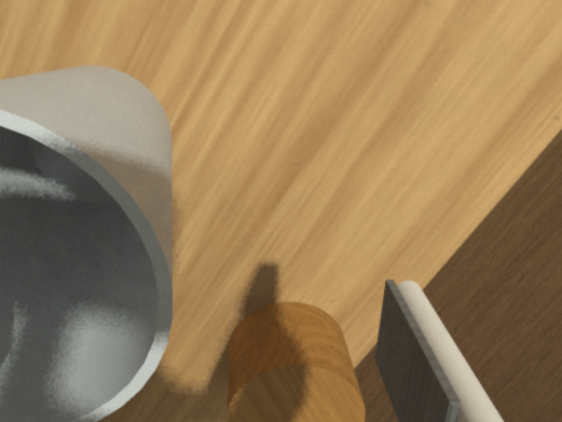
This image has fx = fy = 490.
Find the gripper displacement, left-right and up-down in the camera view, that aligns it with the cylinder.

Right by 3.5 centimetres, down by 6.8 centimetres

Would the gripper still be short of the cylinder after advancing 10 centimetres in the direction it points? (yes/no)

No

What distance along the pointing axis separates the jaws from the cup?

6.2 centimetres

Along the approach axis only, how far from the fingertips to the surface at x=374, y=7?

9.1 centimetres

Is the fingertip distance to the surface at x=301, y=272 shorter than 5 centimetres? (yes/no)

No

